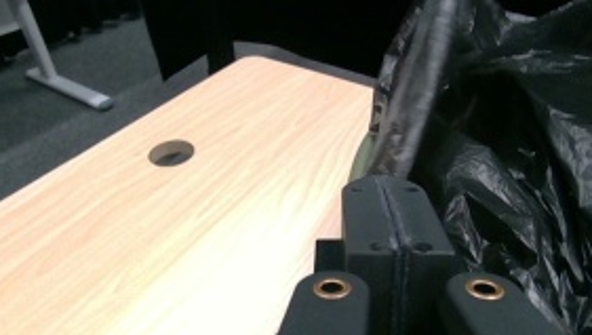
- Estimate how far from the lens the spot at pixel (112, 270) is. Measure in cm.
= 40.0
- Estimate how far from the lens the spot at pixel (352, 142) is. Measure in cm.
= 53.0
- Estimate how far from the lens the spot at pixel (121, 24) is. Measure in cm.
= 249.5
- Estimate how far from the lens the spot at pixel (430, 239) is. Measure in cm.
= 8.3
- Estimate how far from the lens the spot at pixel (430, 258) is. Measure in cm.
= 7.9
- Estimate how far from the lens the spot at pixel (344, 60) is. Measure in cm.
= 160.1
